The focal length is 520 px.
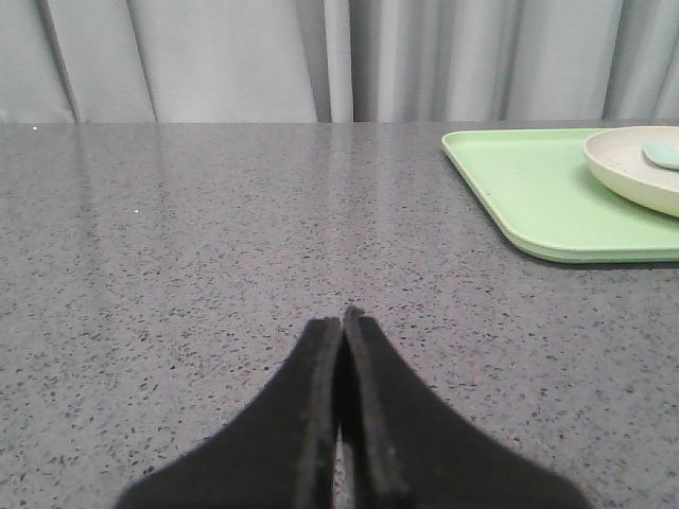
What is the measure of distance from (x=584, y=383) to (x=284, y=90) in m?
0.493

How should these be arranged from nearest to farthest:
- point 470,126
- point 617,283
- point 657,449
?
point 657,449, point 617,283, point 470,126

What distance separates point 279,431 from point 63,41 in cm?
64.0

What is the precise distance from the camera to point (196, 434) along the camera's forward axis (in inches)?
7.70

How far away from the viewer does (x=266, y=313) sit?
0.266m

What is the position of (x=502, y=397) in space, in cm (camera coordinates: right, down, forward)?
(6.5, 6.7, 21.1)

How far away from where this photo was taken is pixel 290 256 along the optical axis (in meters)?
0.323

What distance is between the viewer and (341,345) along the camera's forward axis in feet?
0.356

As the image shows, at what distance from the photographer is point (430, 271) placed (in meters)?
0.302

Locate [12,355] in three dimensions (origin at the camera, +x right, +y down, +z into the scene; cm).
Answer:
(-14.9, 5.7, 23.8)

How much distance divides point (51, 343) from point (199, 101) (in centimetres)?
43.4

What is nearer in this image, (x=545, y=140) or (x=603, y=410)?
(x=603, y=410)

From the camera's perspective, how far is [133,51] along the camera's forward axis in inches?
23.47

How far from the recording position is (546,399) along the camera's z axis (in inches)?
8.28

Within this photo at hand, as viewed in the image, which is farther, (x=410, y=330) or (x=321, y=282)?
(x=321, y=282)

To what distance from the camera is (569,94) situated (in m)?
0.639

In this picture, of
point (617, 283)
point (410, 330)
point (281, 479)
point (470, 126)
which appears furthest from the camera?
point (470, 126)

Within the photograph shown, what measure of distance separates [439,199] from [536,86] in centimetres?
33.2

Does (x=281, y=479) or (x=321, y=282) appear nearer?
(x=281, y=479)

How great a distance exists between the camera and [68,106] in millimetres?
626

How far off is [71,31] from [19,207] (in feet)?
0.913

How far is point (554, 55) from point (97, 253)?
55.1 centimetres

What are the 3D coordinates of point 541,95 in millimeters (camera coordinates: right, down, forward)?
(249, -167, 648)
